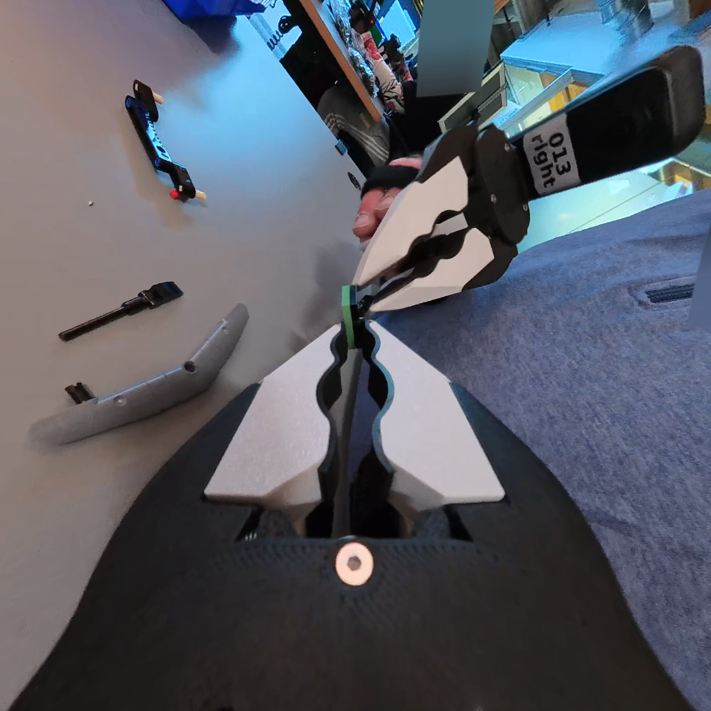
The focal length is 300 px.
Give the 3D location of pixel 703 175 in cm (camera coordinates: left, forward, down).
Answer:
(-336.3, 288.1, -173.1)

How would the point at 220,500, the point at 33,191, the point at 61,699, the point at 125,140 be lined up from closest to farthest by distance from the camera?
the point at 61,699, the point at 220,500, the point at 33,191, the point at 125,140

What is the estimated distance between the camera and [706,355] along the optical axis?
0.136 metres

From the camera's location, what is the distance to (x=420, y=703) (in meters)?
0.037

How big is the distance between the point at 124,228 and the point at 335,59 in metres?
1.583

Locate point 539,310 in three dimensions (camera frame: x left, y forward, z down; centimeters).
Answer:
(-12.1, 19.6, -2.9)

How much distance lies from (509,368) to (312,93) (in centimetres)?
195.3

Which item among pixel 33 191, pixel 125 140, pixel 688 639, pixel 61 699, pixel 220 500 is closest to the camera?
pixel 61 699

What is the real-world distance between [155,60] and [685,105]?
0.336 m

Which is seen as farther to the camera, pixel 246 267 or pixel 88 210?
pixel 246 267

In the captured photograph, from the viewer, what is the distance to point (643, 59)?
9.184ft

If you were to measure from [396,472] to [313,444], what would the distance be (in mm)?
21

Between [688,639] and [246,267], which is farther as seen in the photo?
[246,267]

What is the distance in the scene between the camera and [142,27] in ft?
0.780

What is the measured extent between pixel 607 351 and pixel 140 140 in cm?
30.0

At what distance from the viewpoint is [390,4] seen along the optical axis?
449.9 cm

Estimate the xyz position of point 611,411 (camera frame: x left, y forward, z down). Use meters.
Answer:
(-0.119, 0.138, 0.026)

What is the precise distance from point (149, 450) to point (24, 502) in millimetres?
36

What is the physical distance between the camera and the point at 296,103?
0.444 m

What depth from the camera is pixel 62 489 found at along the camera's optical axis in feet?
0.333

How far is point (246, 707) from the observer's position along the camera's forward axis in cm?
3.6

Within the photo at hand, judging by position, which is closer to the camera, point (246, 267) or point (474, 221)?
point (474, 221)

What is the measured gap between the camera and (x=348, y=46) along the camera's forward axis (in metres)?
1.289
